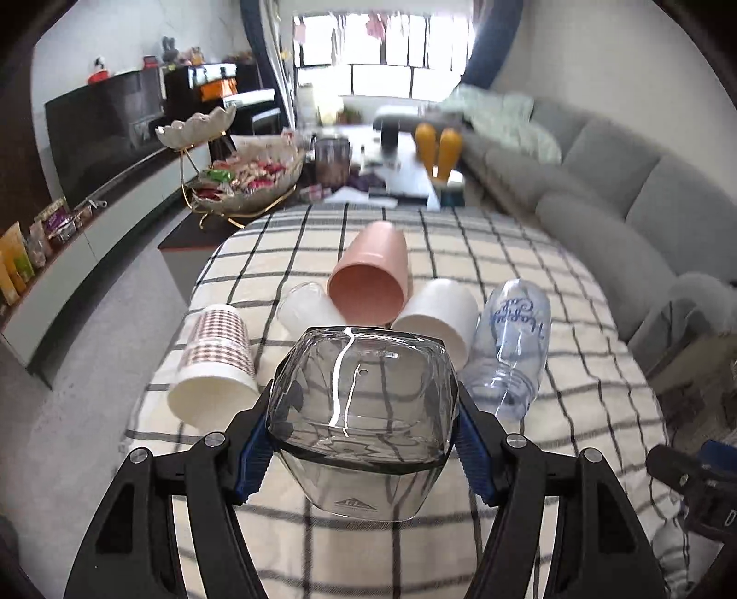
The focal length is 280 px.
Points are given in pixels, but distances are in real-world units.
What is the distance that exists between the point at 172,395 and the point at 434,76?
5031 mm

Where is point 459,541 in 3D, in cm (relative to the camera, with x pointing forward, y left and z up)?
(14.4, -6.7, -16.2)

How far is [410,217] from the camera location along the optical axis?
43.9 centimetres

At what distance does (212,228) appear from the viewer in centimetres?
59.4

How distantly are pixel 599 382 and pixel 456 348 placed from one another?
19.9 centimetres

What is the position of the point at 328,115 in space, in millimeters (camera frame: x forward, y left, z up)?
(3682, 585, 3141)

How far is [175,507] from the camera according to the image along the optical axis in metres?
0.144

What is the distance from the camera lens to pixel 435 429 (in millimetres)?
84

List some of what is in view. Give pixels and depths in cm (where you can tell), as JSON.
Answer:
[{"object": "checked tablecloth", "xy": [553, 406], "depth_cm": 21.7}, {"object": "white cup", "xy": [440, 318], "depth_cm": 20.4}, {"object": "clear printed tumbler", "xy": [511, 350]}, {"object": "small frosted cup", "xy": [307, 309], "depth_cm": 23.6}, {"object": "houndstooth paper cup", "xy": [214, 364], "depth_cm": 16.8}, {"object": "pink cup", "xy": [373, 281], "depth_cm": 25.0}]

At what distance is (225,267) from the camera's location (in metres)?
0.344

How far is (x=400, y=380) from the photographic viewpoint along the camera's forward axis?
9.5 centimetres

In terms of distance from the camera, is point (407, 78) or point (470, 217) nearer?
point (470, 217)

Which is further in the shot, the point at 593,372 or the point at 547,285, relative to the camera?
the point at 547,285

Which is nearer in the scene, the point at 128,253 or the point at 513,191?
the point at 513,191

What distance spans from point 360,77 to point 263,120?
2380 mm

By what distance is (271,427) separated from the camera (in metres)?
0.083

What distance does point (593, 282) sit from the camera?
351mm

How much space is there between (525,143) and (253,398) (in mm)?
2111
